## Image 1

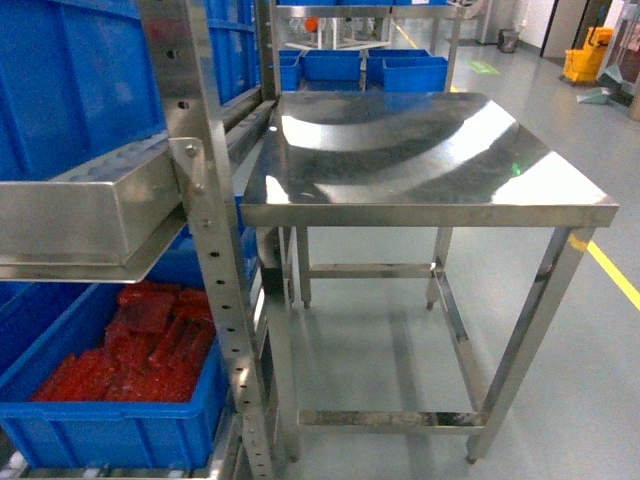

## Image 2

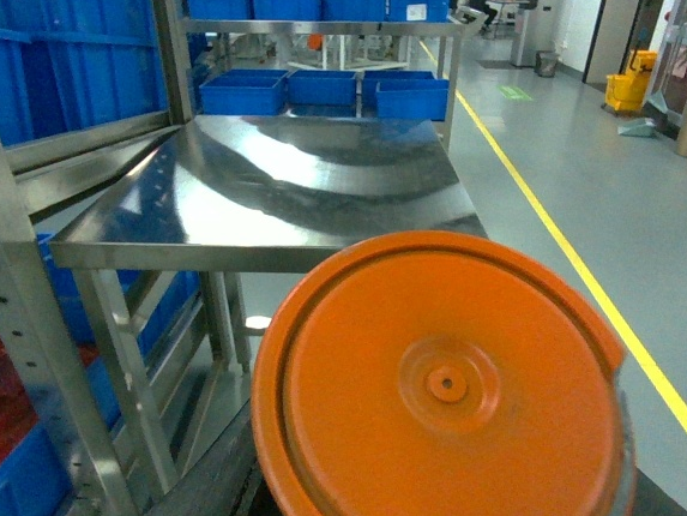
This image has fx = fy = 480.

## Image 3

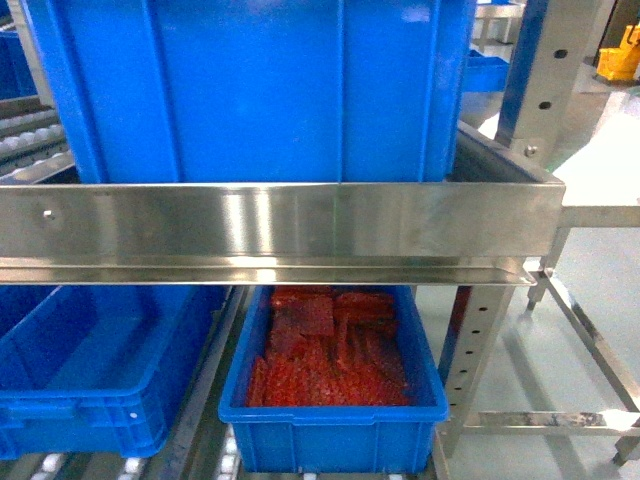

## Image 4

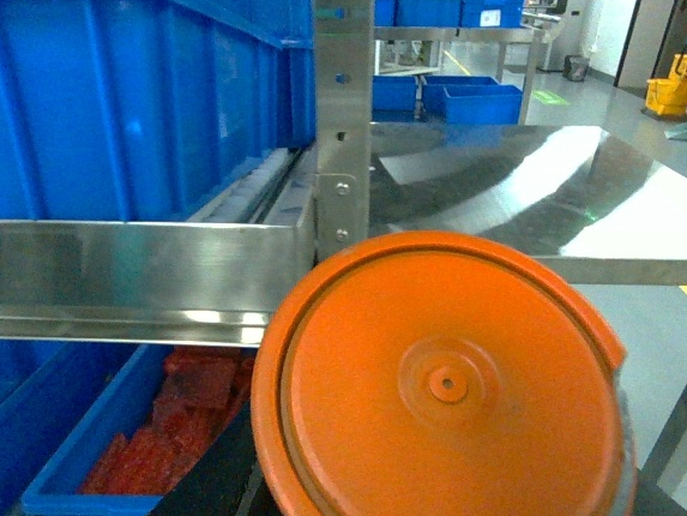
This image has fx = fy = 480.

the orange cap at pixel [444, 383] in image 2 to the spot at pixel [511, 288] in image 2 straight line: 1.6 cm.
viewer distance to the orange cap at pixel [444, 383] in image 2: 6.4 cm.
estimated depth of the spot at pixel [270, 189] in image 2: 75.5 cm.
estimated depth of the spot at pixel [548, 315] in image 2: 6.6 cm.
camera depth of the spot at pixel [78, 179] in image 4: 33.5 cm.
